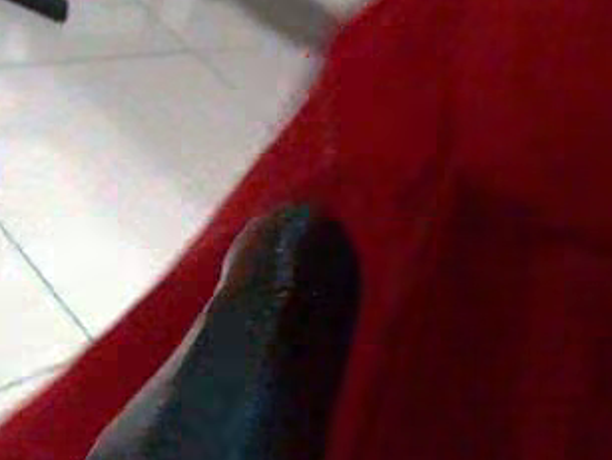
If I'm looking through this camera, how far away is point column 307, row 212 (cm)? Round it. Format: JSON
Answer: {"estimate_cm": 10}
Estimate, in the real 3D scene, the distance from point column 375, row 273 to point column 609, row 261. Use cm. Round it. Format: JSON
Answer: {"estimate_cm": 3}
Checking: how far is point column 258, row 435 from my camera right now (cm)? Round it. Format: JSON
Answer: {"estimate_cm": 6}
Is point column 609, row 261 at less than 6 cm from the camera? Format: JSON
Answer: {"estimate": false}
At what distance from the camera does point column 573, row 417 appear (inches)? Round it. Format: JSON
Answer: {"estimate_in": 4}
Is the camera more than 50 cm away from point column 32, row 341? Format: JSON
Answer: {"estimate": true}
